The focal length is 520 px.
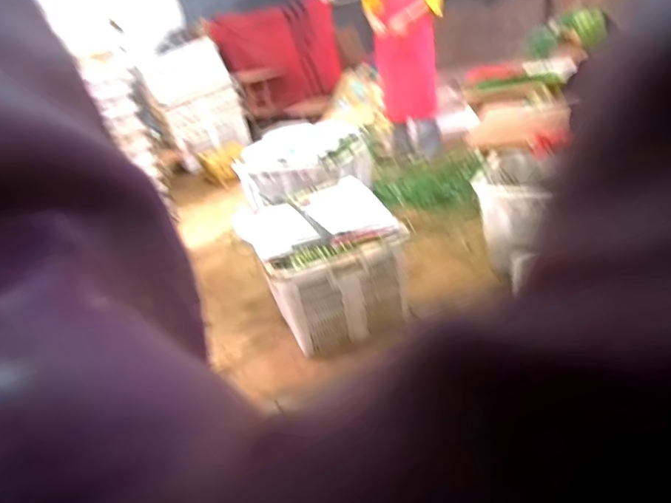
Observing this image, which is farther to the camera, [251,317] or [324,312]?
[251,317]

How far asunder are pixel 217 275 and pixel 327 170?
0.733 metres

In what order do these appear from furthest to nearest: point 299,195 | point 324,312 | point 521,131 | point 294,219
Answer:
point 521,131 > point 299,195 > point 294,219 > point 324,312

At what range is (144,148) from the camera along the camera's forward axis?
7.305 ft

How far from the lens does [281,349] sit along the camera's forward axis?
1.780 meters

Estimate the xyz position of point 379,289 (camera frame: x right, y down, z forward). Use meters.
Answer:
(0.141, 0.122, 1.665)

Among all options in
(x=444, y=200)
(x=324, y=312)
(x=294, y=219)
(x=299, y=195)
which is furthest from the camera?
(x=444, y=200)

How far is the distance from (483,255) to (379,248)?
0.848 m

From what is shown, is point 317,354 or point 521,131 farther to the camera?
point 521,131

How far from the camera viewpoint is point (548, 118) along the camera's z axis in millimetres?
2455

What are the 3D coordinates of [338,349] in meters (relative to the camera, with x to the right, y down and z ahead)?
(0.010, 0.327, 1.708)

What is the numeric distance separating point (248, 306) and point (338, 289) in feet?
1.875

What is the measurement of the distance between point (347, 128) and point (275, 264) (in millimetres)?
1397

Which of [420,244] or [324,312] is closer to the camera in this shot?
[324,312]

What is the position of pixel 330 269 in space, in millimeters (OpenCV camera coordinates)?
(-16, 55, 1597)

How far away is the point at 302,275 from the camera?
1.594m

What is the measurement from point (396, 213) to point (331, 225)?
37.79 inches

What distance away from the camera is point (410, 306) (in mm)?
1778

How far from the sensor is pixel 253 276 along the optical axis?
2.350 metres

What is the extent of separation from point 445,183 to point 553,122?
1.973 feet

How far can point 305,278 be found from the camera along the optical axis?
1590 mm

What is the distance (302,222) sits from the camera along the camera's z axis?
1783 millimetres

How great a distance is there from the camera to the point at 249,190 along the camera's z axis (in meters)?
2.714
